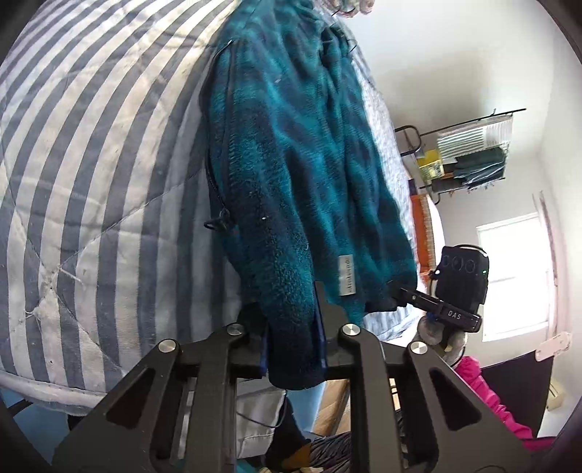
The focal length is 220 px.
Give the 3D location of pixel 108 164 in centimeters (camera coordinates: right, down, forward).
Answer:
(-9.0, -3.3, 8.1)

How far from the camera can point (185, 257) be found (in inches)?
4.25

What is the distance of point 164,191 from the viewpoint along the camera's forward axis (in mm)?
104

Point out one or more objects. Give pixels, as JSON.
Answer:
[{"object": "bright window", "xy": [517, 273]}, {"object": "striped quilt", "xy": [91, 164]}, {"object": "wire rack", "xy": [469, 149]}]

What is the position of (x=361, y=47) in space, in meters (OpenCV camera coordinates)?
(0.560, -1.444, 1.268)

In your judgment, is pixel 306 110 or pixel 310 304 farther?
pixel 306 110

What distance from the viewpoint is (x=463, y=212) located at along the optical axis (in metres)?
2.71

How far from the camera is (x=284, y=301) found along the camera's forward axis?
86mm

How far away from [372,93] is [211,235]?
79.6cm

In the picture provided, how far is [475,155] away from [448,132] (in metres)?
0.58

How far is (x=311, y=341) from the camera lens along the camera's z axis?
0.09 metres

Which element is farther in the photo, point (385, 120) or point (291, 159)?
point (385, 120)

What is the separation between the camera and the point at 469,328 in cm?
16.7

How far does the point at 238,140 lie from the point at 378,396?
4.55 inches

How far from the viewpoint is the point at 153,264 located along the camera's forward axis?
0.09 meters

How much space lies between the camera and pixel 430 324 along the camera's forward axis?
0.695 ft

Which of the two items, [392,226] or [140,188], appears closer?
[140,188]

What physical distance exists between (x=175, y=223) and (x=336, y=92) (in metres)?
0.25
